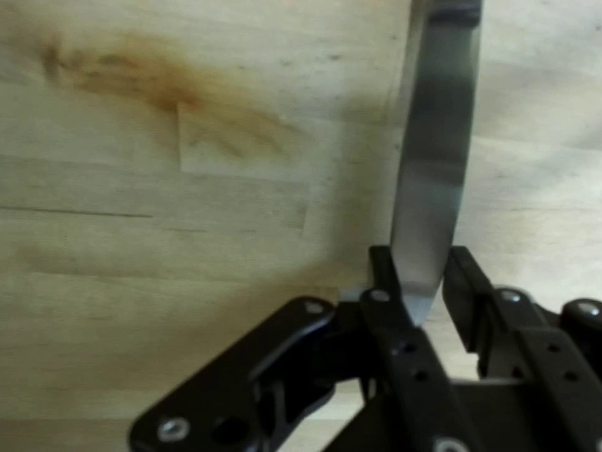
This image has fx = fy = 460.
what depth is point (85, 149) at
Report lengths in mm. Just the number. 144
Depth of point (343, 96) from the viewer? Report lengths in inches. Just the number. 5.4
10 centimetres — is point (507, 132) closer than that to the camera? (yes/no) no
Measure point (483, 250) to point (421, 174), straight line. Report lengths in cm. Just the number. 5.2
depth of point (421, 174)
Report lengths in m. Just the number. 0.145
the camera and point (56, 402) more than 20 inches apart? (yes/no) no
